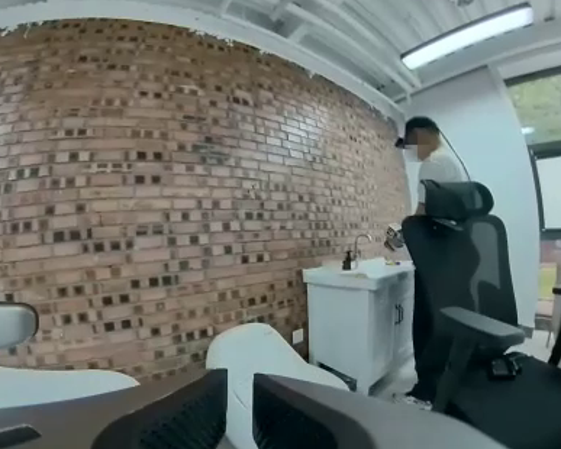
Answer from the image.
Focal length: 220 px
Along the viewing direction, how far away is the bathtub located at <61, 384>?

47.0 cm.

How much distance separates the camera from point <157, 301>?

87.1 cm.

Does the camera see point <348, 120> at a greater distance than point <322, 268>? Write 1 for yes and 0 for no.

1

